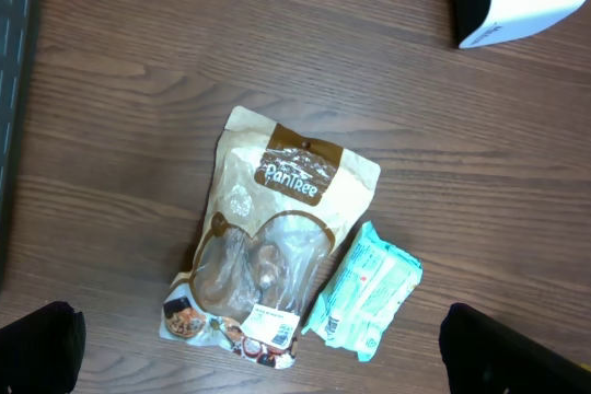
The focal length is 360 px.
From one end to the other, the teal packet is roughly 12 centimeters.
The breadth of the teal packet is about 7 centimeters.
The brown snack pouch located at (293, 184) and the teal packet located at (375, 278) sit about 12 centimeters from each other.
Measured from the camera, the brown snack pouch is 33 centimeters away.
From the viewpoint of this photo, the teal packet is 34 centimeters away.
